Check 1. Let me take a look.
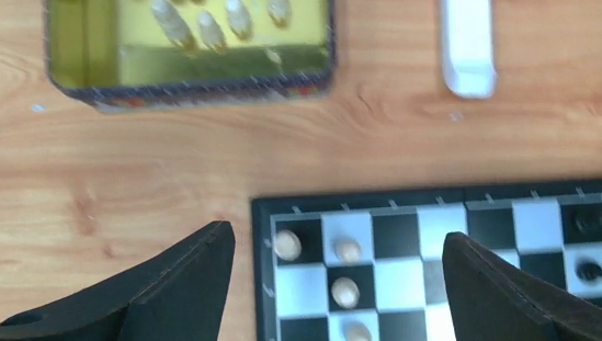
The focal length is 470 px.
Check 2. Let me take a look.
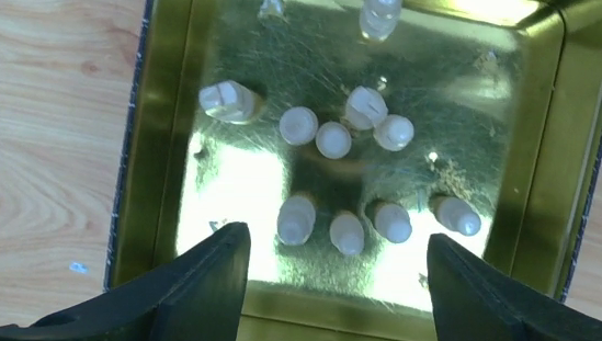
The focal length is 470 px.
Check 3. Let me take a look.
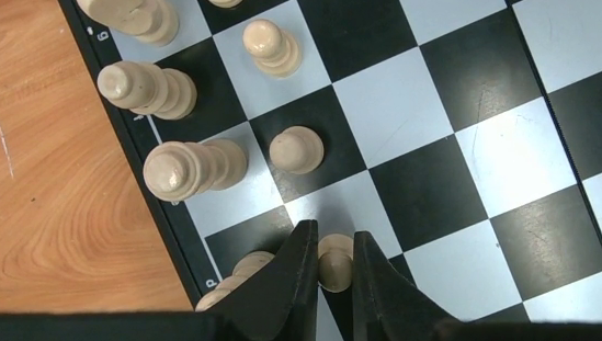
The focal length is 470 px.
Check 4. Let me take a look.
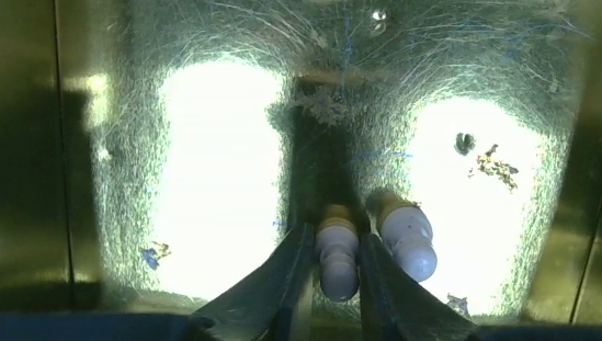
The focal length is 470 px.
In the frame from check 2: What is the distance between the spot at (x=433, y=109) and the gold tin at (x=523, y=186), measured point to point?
My estimate is 5.7 cm.

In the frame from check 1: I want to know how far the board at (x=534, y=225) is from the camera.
I'd say 30.3 cm.

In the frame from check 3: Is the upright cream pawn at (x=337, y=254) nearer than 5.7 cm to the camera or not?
no

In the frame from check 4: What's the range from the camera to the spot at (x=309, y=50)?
Its depth is about 13.8 cm.

